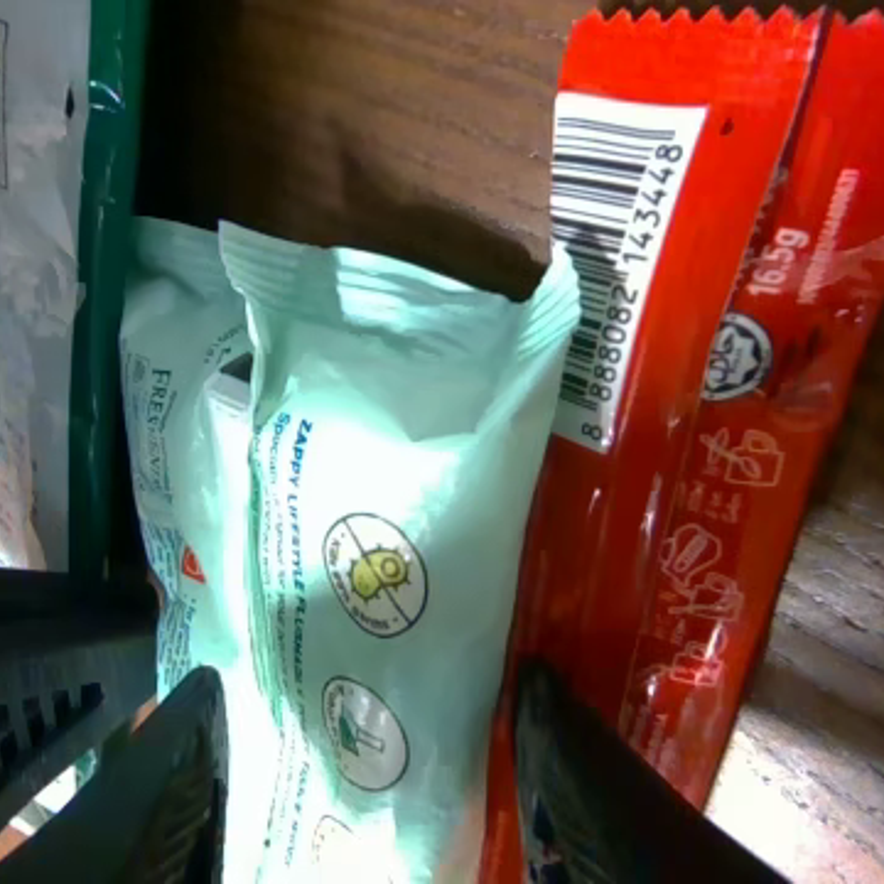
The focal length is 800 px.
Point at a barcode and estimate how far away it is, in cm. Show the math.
Position in the image: (620, 138)
Opposite edges: (589, 447), (630, 103)
Size in the image = sqrt((630 - 589)^2 + (447 - 103)^2) = 346 px
True size: about 3.3 cm
Distance = focal length * true size / size in the image = 800 * 3.3 / 346 = 7.6 cm
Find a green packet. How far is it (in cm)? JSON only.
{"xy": [337, 455], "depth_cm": 9.1}
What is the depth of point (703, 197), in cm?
7.1
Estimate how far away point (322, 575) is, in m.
0.097
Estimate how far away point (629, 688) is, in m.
0.088
